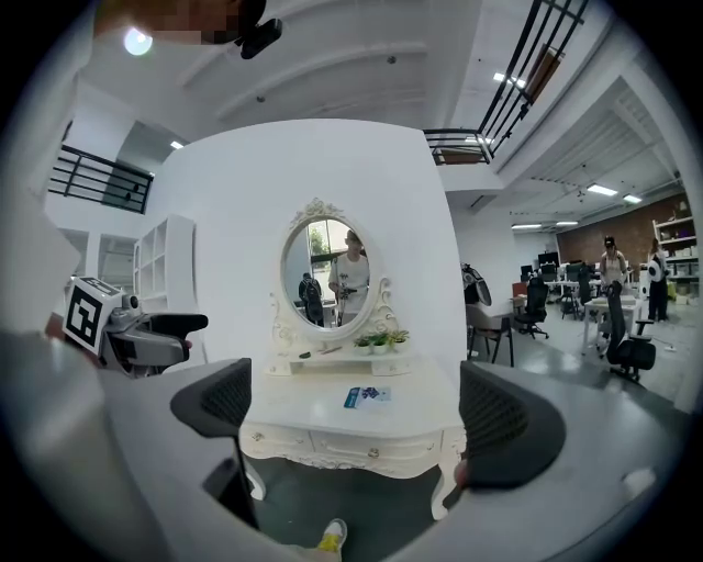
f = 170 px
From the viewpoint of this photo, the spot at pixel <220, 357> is 1.041 m away.
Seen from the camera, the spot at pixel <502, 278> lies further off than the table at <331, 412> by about 2.464 m.
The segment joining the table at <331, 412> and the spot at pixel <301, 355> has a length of 0.341 m.
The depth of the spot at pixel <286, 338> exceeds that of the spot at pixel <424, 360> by 0.133 m.
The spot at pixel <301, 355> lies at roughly 0.736 m from the camera.
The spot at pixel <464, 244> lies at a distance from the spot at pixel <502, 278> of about 1.202 m.
